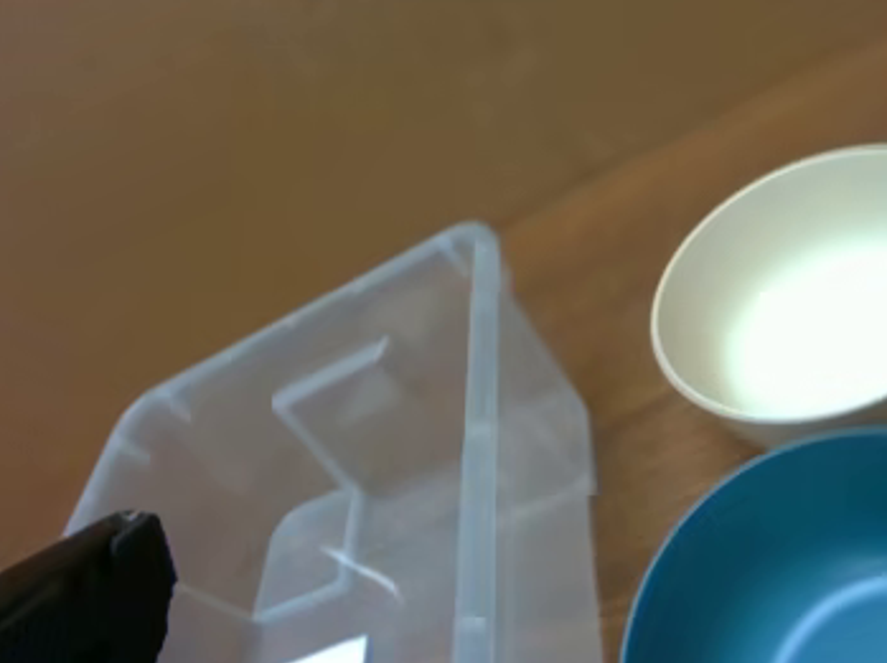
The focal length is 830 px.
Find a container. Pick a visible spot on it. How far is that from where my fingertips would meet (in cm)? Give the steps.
Where the fingertips would meet: at (547, 561), depth ≈ 9.5 cm
Container: at (357, 461), depth ≈ 53.5 cm
Ahead = object depth - fingertip depth = 53.5 - 9.5 = 44.0 cm
Right of the fingertips ≈ -12.5 cm
Down from the fingertips ≈ 9.7 cm
Distance = √(ahead² + right² + down²) = √(44.0² + (-12.5)² + 9.7²) = 46.8 cm
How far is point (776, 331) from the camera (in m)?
0.456
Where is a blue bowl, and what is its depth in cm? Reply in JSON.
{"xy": [791, 618], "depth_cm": 33.6}
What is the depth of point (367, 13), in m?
0.612
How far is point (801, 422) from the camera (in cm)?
33.1
